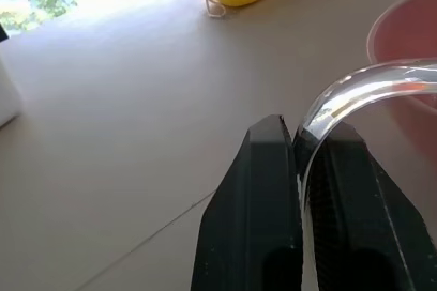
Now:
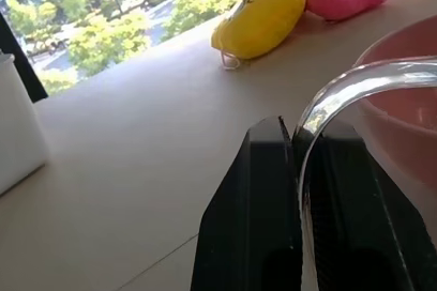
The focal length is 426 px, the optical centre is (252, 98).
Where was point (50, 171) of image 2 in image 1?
[24, 124]
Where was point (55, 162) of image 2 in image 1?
[28, 113]
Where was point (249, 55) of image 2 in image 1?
[236, 2]
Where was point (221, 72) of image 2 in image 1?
[205, 19]
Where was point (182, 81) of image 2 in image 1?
[163, 27]
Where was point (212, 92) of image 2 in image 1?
[198, 41]
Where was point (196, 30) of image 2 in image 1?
out of view
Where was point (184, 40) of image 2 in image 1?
out of view
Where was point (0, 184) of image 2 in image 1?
out of view
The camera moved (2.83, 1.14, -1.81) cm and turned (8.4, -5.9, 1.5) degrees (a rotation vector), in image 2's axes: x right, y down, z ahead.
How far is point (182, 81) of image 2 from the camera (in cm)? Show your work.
In image 1: (163, 27)
Lens distortion: small
Without the rotation = (163, 27) rotated by (-8.4, 5.9, -1.5) degrees = (208, 92)
Parallax in x = 208 - 182 = 26 px
Pixels from centre = 208 - 252 = -44 px
Depth = (focal length * move right - pixels from centre * move ahead) / parallax = (426 * 2.83 - (-44) * (-1.81)) / 26 = (1205.58 - 79.64) / 26 = 1125.94 / 26 = 43.3 cm
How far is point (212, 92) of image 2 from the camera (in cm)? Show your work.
In image 1: (198, 41)
Lens distortion: small
Without the rotation = (198, 41) rotated by (-8.4, 5.9, -1.5) degrees = (242, 105)
Parallax in x = 242 - 212 = 30 px
Pixels from centre = 242 - 252 = -10 px
Depth = (focal length * move right - pixels from centre * move ahead) / parallax = (426 * 2.83 - (-10) * (-1.81)) / 30 = (1205.58 - 18.1) / 30 = 1187.48 / 30 = 39.6 cm
